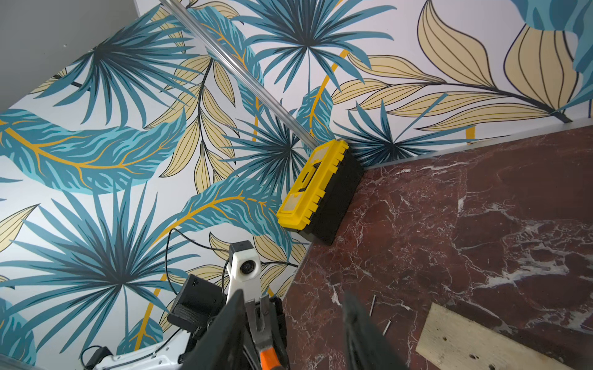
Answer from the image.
Along the gripper's pointing direction, would the wooden block located at [458, 344] lie beyond a 78 mm advance? -> yes
What lateral offset separates the wooden block located at [458, 344] from the gripper's fingertips? -> I'd say 244 mm right.
